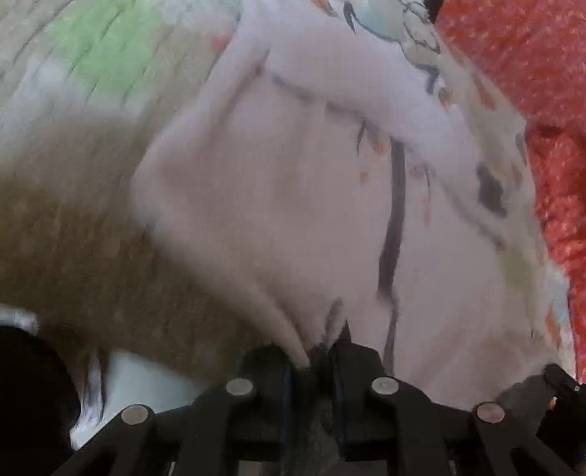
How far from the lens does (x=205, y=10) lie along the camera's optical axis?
0.250 m

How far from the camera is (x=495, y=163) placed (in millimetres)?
530

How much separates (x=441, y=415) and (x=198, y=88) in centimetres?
23.5

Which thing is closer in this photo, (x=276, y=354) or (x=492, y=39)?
(x=276, y=354)

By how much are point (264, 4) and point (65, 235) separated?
0.267 meters

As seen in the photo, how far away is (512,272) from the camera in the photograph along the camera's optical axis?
0.442 metres

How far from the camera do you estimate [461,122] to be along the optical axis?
0.449 m

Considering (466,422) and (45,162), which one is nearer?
(466,422)

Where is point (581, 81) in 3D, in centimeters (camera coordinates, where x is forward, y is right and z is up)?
(56.4, 72.5, 39.3)

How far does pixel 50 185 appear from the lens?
16.1 centimetres

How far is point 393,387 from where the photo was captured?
0.078 m

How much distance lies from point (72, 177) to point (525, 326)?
568mm

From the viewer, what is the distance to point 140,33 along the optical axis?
20.2 cm

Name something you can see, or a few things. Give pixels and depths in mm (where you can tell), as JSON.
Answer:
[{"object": "red flowered blanket", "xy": [539, 41], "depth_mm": 542}, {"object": "pale pink small garment", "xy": [316, 186]}, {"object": "quilted bed cover", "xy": [38, 91], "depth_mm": 155}]

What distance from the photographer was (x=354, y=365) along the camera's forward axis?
0.307 feet

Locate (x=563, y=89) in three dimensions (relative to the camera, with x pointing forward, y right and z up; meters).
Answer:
(0.612, 0.691, 0.381)

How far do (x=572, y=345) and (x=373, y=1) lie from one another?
2.528 feet

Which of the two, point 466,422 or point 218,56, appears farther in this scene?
point 218,56
